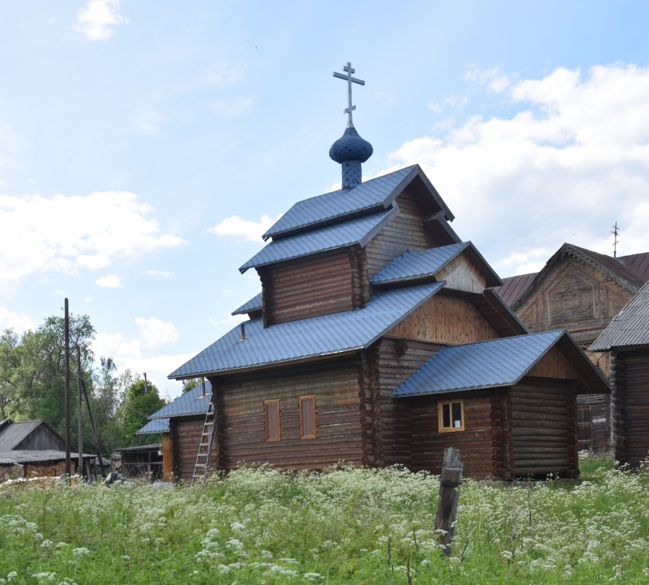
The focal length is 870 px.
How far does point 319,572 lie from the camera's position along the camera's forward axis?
880 centimetres

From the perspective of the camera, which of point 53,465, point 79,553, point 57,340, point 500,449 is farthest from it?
point 57,340

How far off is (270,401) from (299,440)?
153 cm

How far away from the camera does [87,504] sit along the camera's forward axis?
1181cm

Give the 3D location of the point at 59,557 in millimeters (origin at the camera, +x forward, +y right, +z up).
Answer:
(9102, -2773, -2765)

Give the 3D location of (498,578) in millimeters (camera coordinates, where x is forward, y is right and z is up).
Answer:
(8180, 1634, -2686)

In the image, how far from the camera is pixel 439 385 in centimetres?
2125

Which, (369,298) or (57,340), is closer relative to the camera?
(369,298)

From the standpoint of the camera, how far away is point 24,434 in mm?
55125

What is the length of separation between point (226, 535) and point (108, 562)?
1587 millimetres

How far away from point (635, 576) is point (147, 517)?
552cm

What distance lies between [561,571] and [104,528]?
5.47 meters

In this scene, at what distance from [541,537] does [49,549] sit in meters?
5.84

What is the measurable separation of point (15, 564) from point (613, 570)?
6203mm

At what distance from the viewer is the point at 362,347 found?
20.6m

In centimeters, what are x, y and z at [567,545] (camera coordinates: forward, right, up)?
(994, 277, -289)

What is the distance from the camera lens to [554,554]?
9031 millimetres

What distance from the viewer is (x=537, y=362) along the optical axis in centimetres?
2112

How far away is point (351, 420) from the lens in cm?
2220

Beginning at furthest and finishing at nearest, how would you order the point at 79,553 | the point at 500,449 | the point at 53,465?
the point at 53,465 → the point at 500,449 → the point at 79,553

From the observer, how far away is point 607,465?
28641mm

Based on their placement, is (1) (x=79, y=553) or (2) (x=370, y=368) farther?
(2) (x=370, y=368)

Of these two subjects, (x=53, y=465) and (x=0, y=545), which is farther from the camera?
(x=53, y=465)
